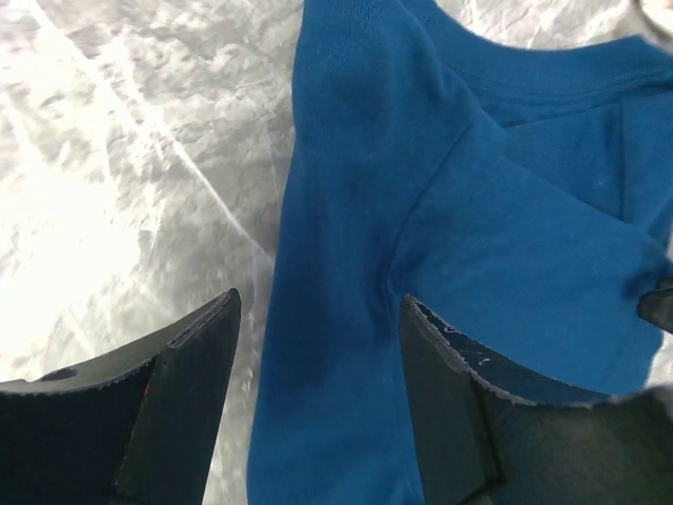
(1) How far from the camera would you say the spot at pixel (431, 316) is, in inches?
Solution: 4.8 inches
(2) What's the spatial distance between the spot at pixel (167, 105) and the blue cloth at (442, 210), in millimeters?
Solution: 123 millimeters
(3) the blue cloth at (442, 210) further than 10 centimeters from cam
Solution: Yes
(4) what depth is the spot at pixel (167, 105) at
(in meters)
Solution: 0.157 meters
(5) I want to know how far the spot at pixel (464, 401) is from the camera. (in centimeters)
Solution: 7.6 centimeters
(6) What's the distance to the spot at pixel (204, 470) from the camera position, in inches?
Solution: 4.5 inches
